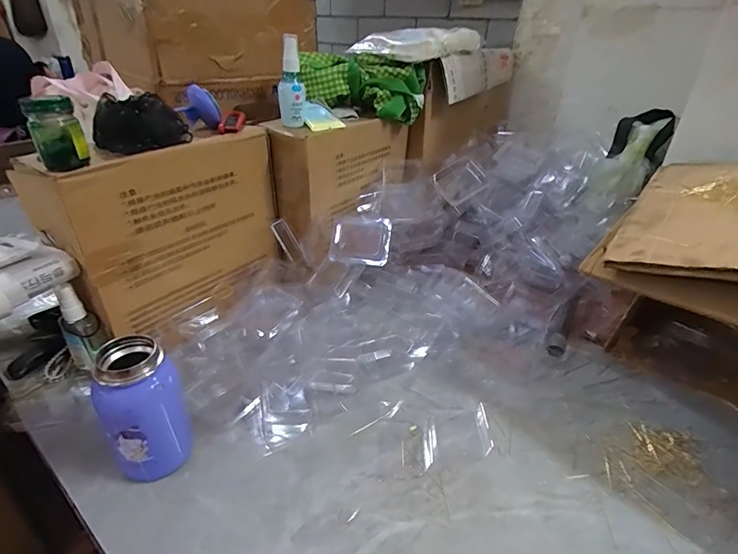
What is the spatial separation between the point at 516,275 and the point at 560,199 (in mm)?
192

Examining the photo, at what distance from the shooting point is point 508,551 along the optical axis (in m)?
0.380

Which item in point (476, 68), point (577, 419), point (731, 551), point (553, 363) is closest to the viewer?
point (731, 551)

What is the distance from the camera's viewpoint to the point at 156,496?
41.4 cm

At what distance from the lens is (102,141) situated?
1.674ft

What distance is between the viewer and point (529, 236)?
26.52 inches

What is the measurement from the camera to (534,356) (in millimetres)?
588

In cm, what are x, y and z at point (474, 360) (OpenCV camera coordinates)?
(15.1, 12.0, 59.3)

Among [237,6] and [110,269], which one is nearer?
[110,269]

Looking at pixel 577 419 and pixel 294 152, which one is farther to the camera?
pixel 294 152

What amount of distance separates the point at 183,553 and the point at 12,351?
43.6cm

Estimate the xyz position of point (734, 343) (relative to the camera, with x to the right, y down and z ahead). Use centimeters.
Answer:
(50.2, 9.1, 56.8)

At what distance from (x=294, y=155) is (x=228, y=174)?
3.83 inches

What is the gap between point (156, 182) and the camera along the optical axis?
494 mm

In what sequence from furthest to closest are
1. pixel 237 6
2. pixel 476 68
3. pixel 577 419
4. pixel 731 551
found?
pixel 476 68 → pixel 237 6 → pixel 577 419 → pixel 731 551

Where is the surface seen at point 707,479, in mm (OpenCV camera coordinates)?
(364, 217, 444)

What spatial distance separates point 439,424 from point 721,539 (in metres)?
0.284

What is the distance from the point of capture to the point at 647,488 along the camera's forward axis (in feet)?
1.429

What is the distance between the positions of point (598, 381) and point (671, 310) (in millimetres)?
159

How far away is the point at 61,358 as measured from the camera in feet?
1.839

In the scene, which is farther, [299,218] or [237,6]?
[237,6]

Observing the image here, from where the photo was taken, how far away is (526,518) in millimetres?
407

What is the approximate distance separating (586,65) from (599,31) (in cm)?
6.4
